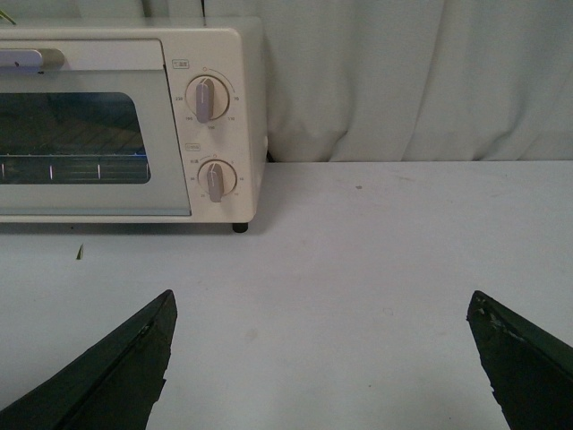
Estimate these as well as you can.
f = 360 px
distance from camera to pixel (379, 100):
490 millimetres
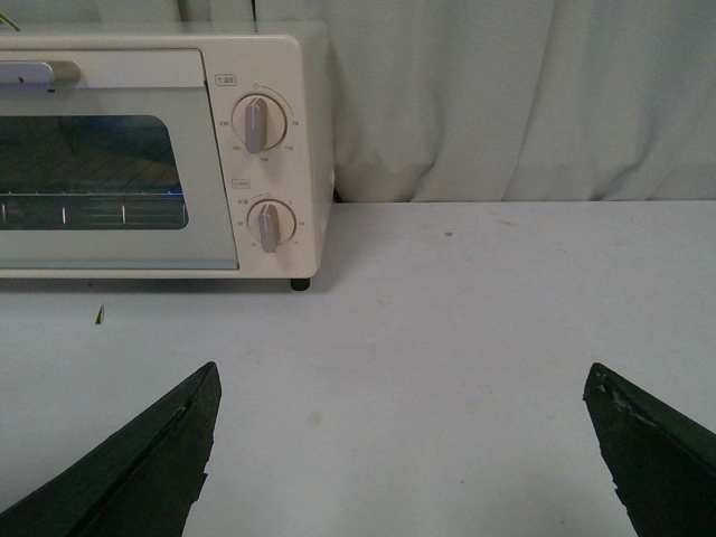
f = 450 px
distance from camera to the pale curtain at (503, 101):
471 millimetres
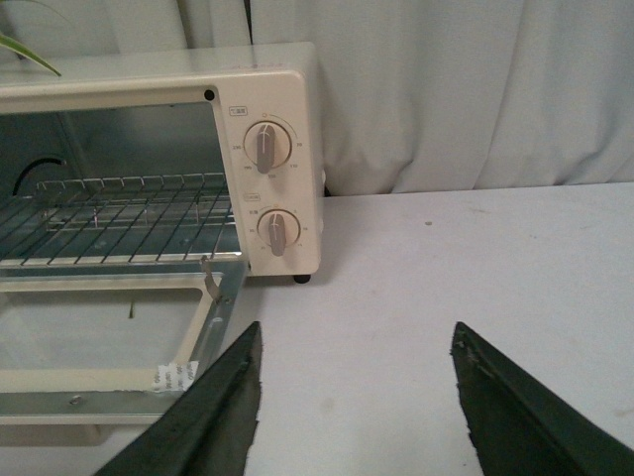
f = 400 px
distance from camera to pixel (390, 162):
524 millimetres
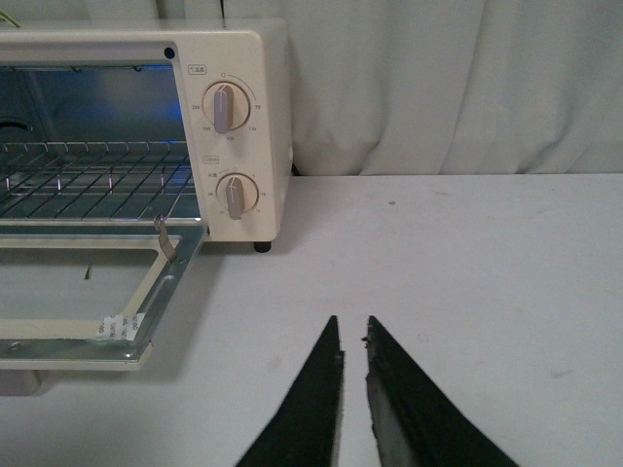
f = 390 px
distance from camera to the oven at (267, 117):
304 millimetres
